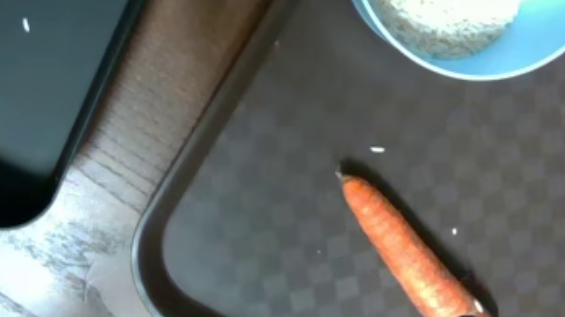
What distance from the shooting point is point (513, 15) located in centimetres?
26.9

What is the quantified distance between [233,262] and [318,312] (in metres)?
0.055

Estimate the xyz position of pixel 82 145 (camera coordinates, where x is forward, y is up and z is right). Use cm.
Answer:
(25.3, 0.7, -10.0)

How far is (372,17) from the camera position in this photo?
22.5 cm

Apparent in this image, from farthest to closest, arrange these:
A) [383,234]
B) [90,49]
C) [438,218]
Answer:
[438,218] → [383,234] → [90,49]

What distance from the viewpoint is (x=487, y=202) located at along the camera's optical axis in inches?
11.73

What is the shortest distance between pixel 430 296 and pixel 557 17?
0.144m

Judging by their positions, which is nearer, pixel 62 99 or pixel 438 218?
pixel 62 99

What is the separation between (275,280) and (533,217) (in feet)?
0.474

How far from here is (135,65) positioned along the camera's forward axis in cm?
25.2

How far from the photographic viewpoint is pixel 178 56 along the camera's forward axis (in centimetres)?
25.5

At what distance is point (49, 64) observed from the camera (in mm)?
243

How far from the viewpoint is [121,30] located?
0.807ft

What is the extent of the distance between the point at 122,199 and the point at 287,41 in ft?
0.375

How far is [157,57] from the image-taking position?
0.254m

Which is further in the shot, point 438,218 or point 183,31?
point 438,218

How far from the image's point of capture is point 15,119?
0.802ft

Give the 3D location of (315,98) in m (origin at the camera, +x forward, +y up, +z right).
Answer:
(0.269, 0.030, 0.015)

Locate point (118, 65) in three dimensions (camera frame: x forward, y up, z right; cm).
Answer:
(25.0, 4.5, -8.0)

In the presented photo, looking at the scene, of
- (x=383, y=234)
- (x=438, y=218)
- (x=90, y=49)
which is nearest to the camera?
(x=90, y=49)

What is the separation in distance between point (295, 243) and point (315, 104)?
73 millimetres

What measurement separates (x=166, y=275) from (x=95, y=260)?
0.125 ft

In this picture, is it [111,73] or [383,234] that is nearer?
[111,73]
